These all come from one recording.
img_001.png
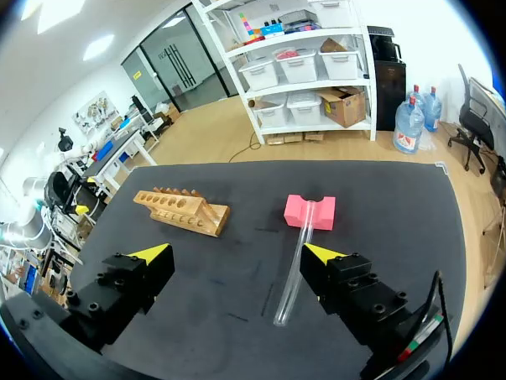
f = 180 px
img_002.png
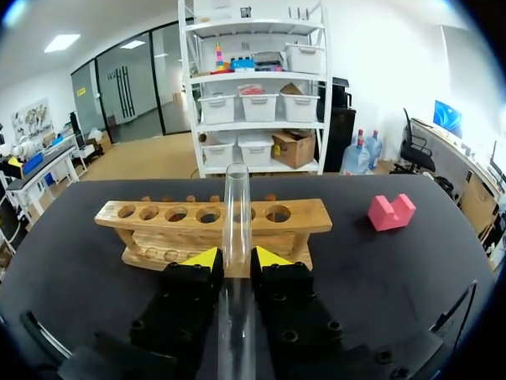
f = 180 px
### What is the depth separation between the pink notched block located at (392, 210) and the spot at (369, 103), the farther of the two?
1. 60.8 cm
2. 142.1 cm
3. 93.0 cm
2

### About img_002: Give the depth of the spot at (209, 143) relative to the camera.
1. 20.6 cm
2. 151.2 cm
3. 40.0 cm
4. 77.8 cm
2

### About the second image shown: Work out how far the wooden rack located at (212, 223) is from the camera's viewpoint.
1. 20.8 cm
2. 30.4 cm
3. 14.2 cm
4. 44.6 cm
3

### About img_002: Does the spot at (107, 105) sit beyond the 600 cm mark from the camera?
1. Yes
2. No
2

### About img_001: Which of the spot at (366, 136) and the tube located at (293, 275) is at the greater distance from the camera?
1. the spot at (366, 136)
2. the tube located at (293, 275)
1

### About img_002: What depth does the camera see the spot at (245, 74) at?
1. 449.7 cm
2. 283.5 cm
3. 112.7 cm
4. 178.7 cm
3

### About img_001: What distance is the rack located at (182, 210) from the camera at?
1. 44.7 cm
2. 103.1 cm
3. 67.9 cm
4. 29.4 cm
4

